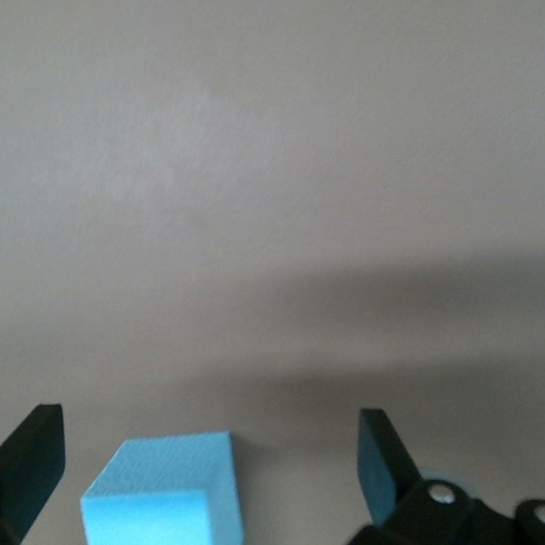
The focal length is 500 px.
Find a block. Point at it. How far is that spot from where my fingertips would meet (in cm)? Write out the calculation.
Where the fingertips would meet: at (215, 418), depth ≈ 16.4 cm
Block: at (164, 491), depth ≈ 22.0 cm
Ahead = object depth - fingertip depth = 22.0 - 16.4 = 5.6 cm
Right of the fingertips ≈ -2.6 cm
Down from the fingertips ≈ 5.3 cm
Distance = √(ahead² + right² + down²) = √(5.6² + (-2.6)² + 5.3²) = 8.1 cm
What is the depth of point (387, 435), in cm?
12.8
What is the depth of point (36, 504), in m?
0.13
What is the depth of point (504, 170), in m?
0.25
